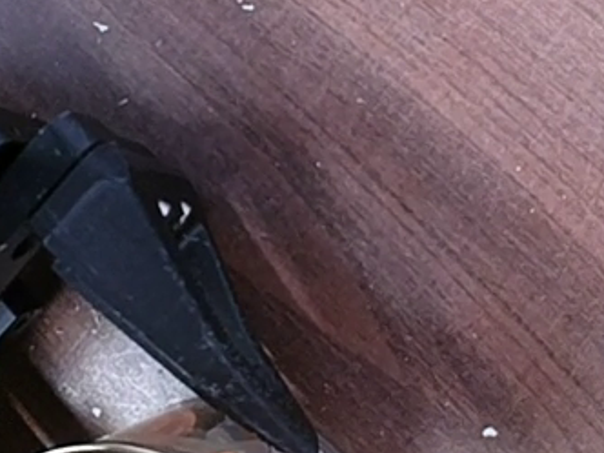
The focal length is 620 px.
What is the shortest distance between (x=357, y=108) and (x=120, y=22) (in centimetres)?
7.8

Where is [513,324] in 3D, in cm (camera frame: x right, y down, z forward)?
(5.2, 2.4, 14.5)

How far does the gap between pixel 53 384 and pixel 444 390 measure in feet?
0.37

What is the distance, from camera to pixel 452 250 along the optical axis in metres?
0.15

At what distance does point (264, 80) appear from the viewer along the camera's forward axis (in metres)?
0.16

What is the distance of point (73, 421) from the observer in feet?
0.56

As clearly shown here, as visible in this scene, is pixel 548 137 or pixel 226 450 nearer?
pixel 226 450

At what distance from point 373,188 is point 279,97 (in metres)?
0.04

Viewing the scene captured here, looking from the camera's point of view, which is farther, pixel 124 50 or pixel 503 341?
pixel 124 50

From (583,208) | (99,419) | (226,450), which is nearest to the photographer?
(226,450)

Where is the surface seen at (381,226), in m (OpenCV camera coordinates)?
(0.020, 0.000, 0.154)

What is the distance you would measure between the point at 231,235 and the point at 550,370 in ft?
0.29

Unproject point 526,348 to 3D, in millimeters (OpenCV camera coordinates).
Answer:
(56, 30, 144)

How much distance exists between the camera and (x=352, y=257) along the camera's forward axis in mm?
155

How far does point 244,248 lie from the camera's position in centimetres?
16.2

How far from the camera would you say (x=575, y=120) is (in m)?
0.14

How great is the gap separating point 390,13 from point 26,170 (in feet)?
0.33

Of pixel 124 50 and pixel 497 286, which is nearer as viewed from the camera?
pixel 497 286

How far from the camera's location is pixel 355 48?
0.521 feet

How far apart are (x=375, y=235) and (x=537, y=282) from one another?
0.04 metres

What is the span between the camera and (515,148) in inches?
5.82

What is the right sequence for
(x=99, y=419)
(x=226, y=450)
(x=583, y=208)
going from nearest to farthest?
(x=226, y=450) < (x=583, y=208) < (x=99, y=419)

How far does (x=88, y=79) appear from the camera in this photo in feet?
0.58
